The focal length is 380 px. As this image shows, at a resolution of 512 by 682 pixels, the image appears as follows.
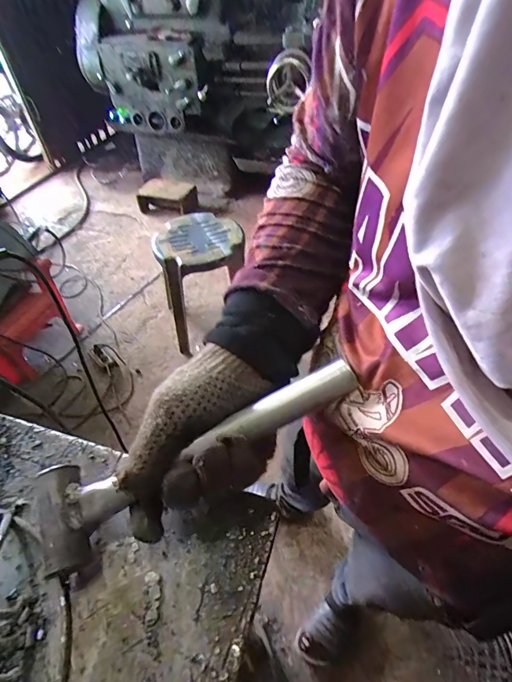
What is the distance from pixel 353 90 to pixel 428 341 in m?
0.168

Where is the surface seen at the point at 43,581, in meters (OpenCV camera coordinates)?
(-0.152, 0.172, 0.274)

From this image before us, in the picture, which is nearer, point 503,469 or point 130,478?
point 503,469

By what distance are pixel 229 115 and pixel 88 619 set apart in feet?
7.947

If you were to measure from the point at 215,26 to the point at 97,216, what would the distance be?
3.978 ft

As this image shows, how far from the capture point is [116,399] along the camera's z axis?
1433mm

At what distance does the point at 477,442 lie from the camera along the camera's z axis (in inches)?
8.02

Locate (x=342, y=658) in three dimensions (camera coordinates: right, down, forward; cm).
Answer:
(21.2, 77.9, 93.9)

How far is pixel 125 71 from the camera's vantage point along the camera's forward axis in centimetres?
198.3

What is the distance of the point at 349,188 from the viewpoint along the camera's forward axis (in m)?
0.307

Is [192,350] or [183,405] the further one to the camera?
[192,350]

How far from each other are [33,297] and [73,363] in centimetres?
30.7

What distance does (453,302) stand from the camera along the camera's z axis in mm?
161

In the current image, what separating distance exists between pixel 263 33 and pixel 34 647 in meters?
2.464

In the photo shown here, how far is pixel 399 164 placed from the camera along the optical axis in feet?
0.657

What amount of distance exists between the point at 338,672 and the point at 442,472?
1013 mm

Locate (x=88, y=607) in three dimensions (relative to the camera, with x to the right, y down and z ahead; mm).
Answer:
(-114, 182, 261)

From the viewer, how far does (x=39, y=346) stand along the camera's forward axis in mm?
1538

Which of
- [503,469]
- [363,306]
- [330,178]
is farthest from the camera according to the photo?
[330,178]

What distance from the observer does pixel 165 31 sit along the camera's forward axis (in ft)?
6.889

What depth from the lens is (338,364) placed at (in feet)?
0.827

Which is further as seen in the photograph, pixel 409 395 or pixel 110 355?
pixel 110 355

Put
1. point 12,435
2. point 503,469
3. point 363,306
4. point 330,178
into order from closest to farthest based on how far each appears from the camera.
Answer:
1. point 503,469
2. point 363,306
3. point 330,178
4. point 12,435
